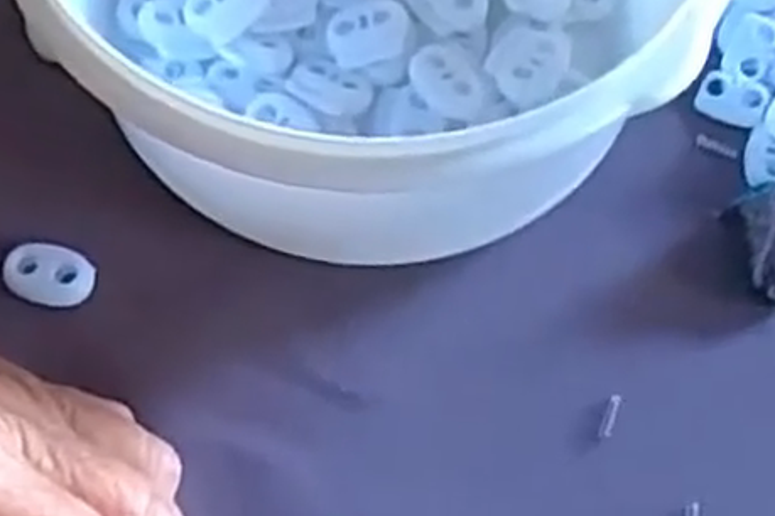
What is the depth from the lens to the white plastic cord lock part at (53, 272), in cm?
29.1
